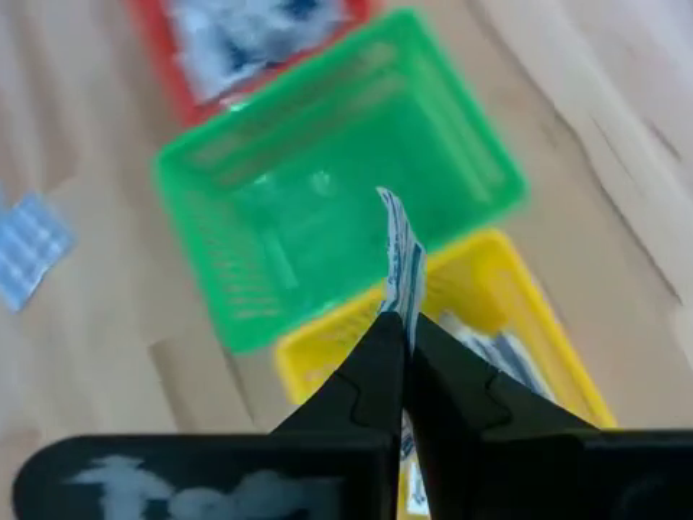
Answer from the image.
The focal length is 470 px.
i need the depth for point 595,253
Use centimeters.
23.8
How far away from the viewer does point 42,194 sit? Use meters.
0.325
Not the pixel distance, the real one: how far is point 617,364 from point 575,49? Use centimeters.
17.3
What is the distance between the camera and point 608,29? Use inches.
9.9
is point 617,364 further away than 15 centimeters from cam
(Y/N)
Y
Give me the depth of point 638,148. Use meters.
0.240
